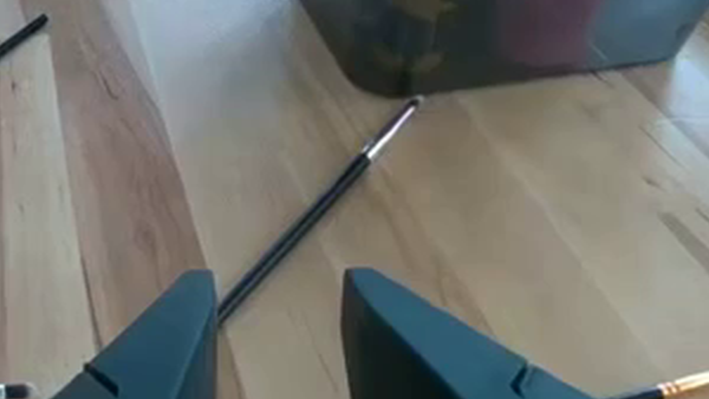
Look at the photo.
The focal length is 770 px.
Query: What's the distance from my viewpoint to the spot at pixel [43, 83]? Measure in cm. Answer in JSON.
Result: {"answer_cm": 33.2}
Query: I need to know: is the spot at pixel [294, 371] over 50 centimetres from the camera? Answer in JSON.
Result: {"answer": false}
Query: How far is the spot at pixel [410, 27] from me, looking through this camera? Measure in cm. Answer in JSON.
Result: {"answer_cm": 33.0}
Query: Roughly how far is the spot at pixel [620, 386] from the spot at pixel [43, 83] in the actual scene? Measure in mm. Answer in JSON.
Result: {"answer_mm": 261}
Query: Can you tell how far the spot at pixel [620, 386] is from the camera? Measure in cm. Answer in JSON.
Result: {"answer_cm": 26.6}
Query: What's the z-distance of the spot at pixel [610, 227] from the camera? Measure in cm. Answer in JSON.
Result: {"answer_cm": 31.8}
